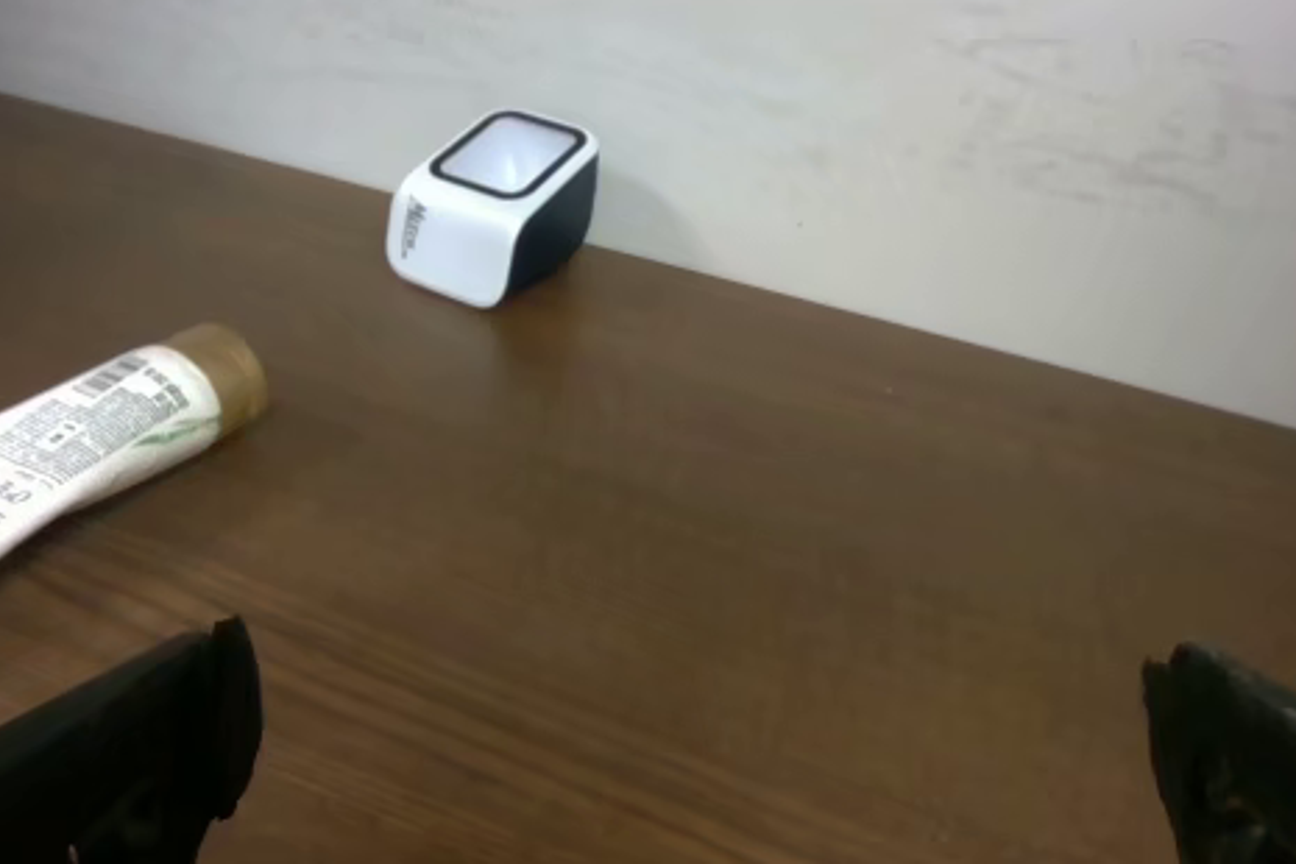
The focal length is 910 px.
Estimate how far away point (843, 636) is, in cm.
35.6
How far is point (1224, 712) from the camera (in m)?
0.08
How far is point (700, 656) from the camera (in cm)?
33.5
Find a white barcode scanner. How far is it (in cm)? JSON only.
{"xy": [489, 221], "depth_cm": 52.5}
